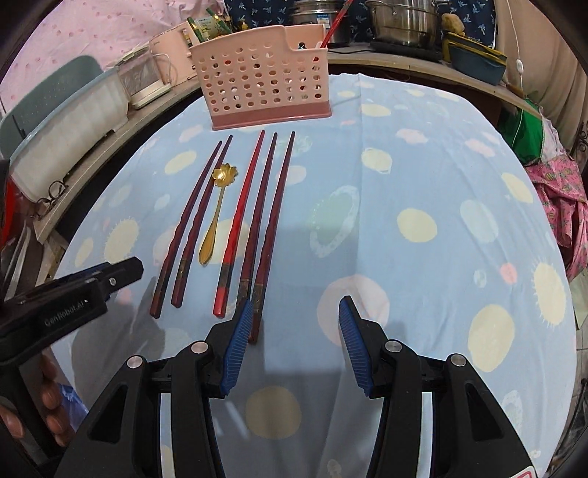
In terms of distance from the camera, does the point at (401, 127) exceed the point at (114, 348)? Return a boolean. True
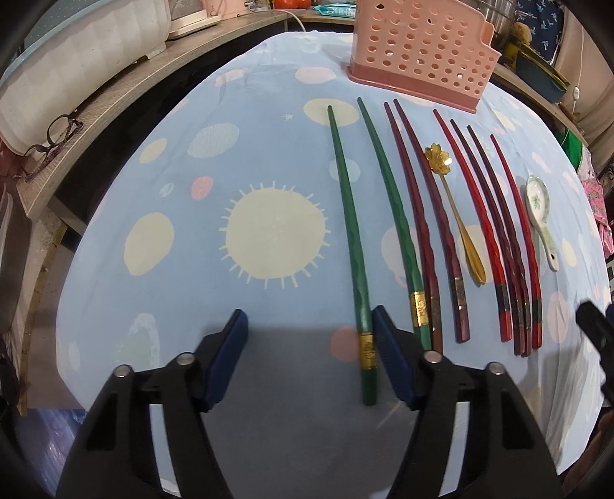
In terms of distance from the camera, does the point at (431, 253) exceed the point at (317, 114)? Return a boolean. False
